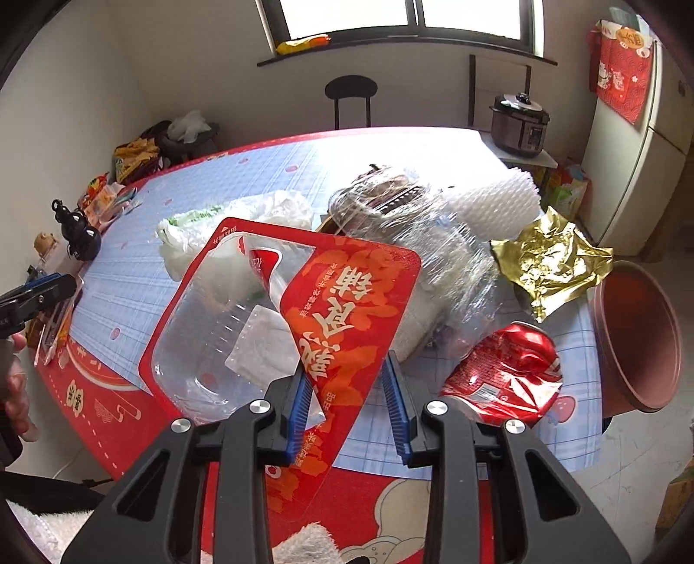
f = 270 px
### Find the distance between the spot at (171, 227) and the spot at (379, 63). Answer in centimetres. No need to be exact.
approx 127 cm

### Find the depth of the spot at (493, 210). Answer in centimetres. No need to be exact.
Roughly 25 cm.

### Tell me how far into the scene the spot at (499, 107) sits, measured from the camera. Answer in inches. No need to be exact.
Estimated at 32 in.

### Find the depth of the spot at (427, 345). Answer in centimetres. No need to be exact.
Its depth is about 24 cm.

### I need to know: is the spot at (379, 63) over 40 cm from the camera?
Yes

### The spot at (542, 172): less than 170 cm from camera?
Yes

